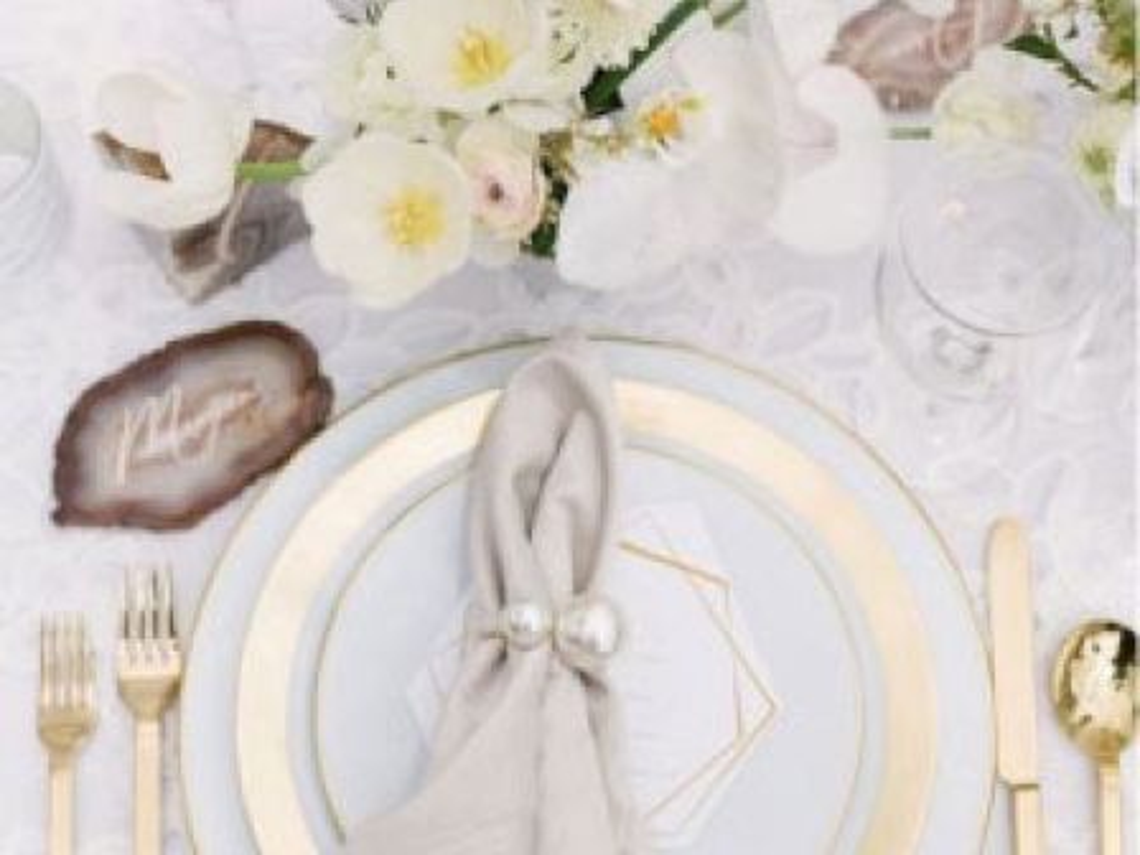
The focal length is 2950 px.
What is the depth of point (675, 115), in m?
1.069
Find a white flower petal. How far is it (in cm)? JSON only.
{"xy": [843, 174], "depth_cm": 110.3}
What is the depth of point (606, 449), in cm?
114.4
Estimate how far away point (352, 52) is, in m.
1.075
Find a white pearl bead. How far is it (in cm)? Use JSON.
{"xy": [589, 632], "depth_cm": 111.5}
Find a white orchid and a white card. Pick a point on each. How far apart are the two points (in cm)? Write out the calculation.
White orchid: at (678, 189), depth ≈ 107.5 cm
White card: at (662, 673), depth ≈ 115.9 cm
Offset across the image ≈ 18.3 cm
Depth offset = 115.9 - 107.5 = 8.4 cm
Distance = √(offset across the image² + depth offset²) = √(18.3² + 8.4²) = 20.1 cm
